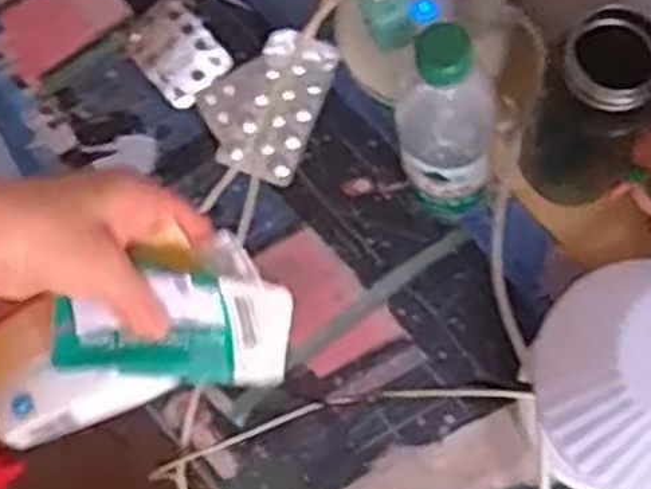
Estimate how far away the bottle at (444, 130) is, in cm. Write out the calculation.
Endpoints: (446, 22), (446, 213)
True size ≈ 12.3 cm
Apparent size = 213 − 22 = 191 px
Focal length ≈ 970 px
Distance from the camera = focal length × true size / apparent size = 970 × 12.3 / 191 = 62.5 cm
